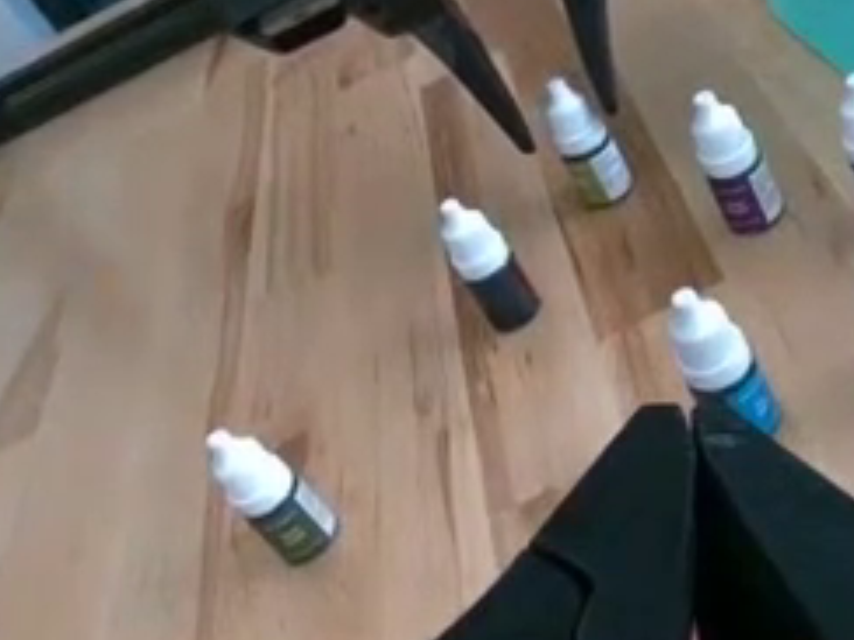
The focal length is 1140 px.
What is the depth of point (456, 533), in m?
0.315
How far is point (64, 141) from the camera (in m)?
0.707
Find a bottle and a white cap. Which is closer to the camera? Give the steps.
Bottle: at (278, 501), depth ≈ 31.8 cm
White cap: at (715, 354), depth ≈ 27.7 cm
Depths: 27.7 < 31.8
Answer: white cap
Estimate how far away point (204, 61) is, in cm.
70.6
